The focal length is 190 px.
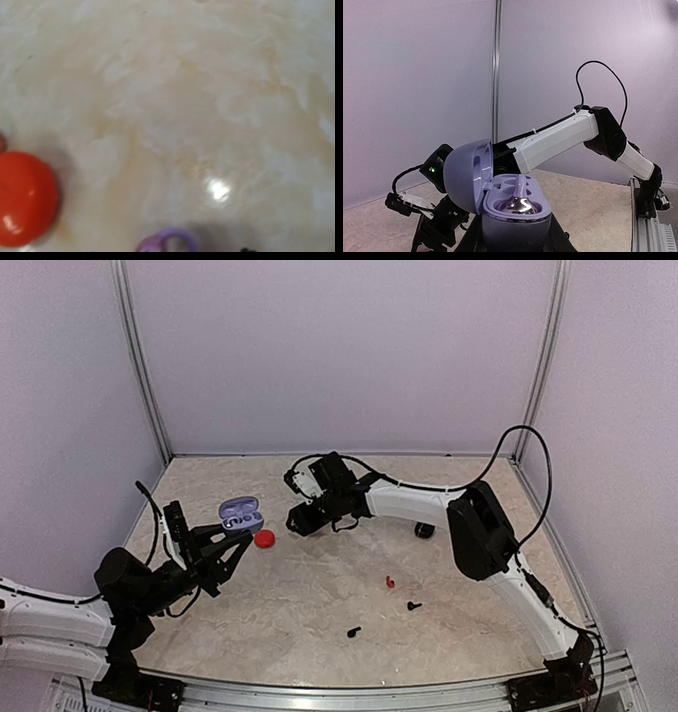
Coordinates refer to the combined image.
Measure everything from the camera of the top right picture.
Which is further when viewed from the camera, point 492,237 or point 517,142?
point 517,142

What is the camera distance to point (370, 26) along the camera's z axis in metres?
0.417

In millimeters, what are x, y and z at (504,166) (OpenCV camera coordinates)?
(-10, 67, 305)

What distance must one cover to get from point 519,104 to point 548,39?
35.9cm

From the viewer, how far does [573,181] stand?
0.700 meters

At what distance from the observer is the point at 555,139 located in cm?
33.3

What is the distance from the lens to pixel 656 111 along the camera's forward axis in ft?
1.986

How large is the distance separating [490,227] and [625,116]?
0.798 m

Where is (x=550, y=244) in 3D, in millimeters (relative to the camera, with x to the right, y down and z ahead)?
(16, 49, 65)

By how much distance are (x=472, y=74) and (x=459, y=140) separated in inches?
12.65

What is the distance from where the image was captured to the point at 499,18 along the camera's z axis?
3.076 feet

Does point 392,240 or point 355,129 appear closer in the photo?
point 392,240

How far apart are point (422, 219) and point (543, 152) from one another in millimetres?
256

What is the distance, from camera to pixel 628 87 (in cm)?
66.0

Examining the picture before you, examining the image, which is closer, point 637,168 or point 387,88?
point 637,168

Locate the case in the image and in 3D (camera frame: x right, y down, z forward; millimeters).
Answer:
[516, 226], at (2, 34, 57)

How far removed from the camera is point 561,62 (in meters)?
0.806

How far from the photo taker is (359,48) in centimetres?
40.5
